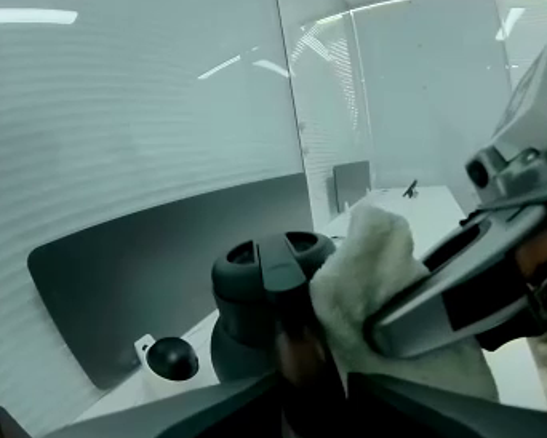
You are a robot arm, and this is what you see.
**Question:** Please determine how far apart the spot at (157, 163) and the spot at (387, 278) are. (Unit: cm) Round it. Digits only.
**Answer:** 50

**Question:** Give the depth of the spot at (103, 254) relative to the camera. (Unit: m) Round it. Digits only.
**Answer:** 0.34

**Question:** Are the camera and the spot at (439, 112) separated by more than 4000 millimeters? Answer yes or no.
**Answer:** No.

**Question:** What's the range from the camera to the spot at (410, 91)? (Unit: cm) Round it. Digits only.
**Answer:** 165

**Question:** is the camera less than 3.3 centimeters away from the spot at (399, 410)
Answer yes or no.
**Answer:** No.

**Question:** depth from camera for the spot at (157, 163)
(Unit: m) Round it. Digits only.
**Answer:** 0.48

